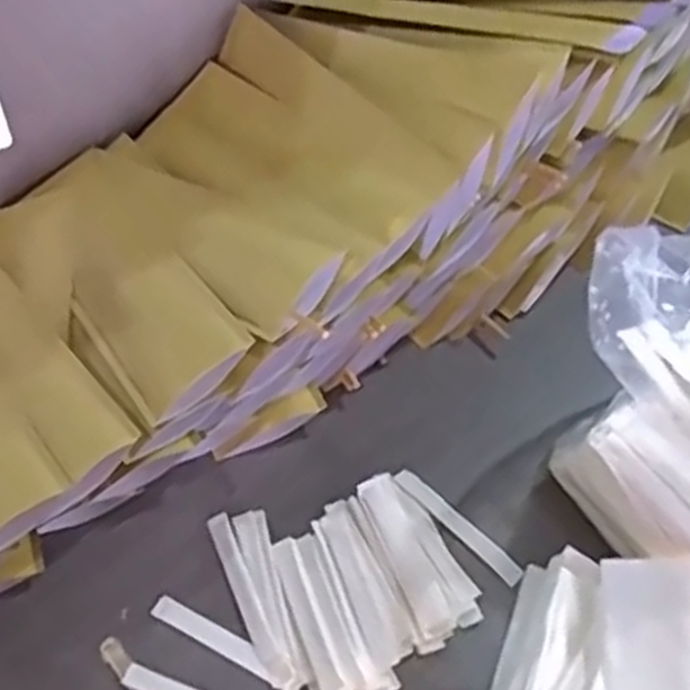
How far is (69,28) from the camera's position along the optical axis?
1.991ft

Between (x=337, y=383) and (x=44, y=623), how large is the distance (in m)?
0.23

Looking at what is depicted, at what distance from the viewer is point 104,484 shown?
0.51 m

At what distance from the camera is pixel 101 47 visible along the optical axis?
63.3 centimetres

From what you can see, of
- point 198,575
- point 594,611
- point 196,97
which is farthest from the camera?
point 196,97

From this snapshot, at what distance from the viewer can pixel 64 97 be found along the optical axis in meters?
0.64

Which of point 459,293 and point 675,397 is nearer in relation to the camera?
point 675,397

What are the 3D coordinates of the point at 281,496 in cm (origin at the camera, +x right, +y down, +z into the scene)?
(-3.9, 9.1, 54.0)

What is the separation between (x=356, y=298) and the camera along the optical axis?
0.55 metres

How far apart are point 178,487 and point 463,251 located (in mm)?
237

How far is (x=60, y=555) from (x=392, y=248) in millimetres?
271

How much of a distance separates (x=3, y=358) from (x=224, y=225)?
170 millimetres

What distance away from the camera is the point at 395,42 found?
0.66 meters

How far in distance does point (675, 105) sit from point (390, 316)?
269 mm

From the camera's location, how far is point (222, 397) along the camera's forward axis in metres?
0.53

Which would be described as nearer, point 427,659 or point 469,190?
point 427,659

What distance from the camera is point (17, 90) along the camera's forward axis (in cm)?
62.0

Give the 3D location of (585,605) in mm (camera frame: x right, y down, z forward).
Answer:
(120, 131, 468)

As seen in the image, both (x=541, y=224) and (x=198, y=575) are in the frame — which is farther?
(x=541, y=224)

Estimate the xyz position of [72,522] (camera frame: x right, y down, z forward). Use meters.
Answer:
(-0.162, 0.106, 0.524)

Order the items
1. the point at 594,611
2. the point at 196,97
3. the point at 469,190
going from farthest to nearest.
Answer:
the point at 196,97 > the point at 469,190 > the point at 594,611

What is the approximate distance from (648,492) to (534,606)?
8.6 cm

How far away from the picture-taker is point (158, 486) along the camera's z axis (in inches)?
21.38
